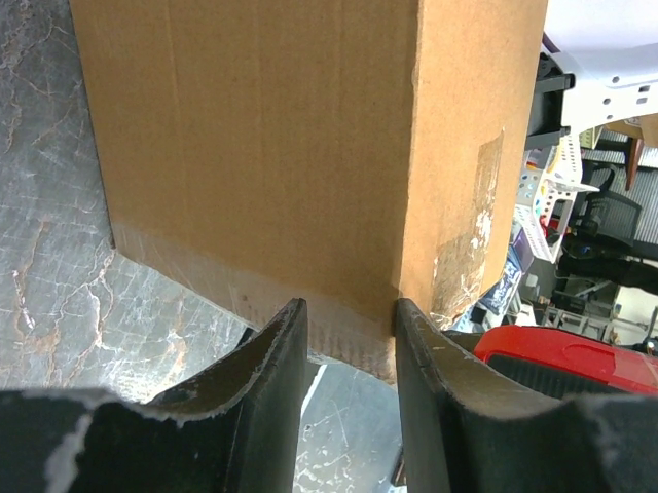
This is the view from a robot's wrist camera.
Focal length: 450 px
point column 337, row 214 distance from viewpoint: 14 cm
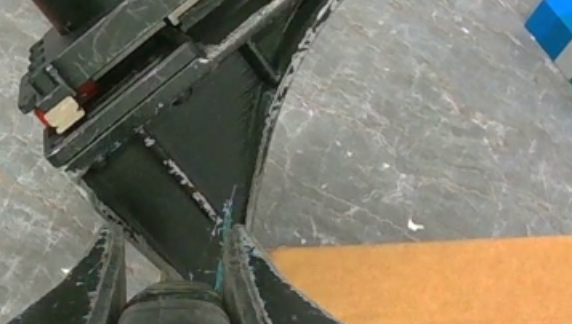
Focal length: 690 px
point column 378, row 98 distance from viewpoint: 52 cm
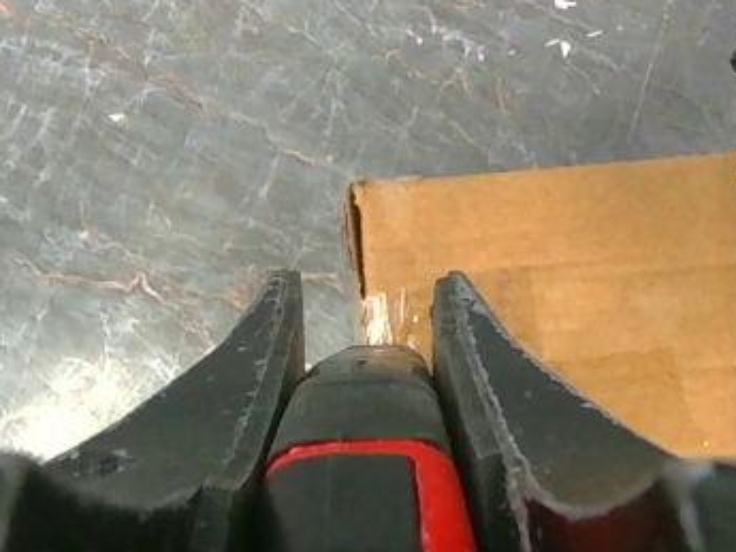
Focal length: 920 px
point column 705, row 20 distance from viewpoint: 45 cm
